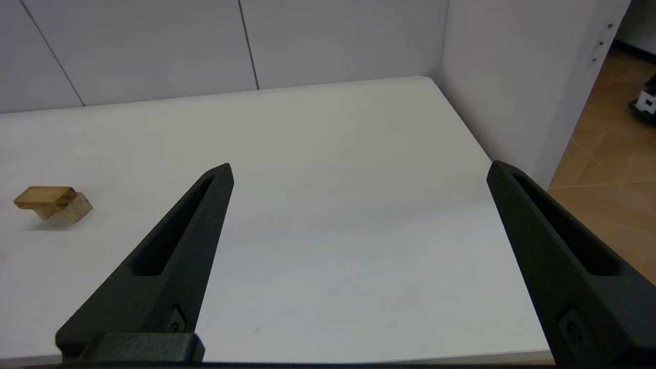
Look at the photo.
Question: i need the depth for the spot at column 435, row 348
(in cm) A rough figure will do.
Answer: The camera is separated from the spot at column 435, row 348 by 26 cm.

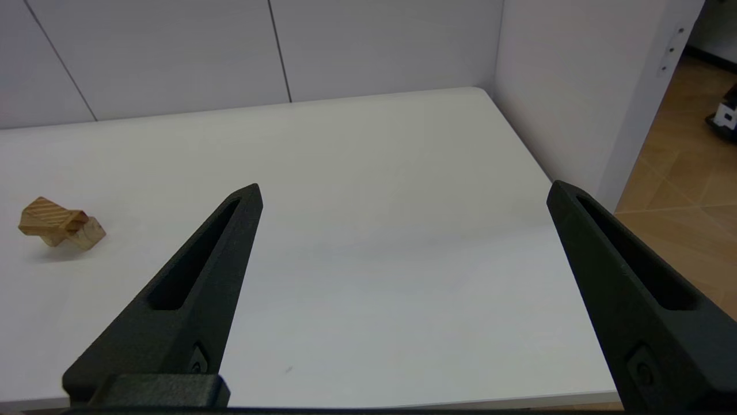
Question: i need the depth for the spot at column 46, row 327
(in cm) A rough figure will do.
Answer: The camera is separated from the spot at column 46, row 327 by 33 cm.

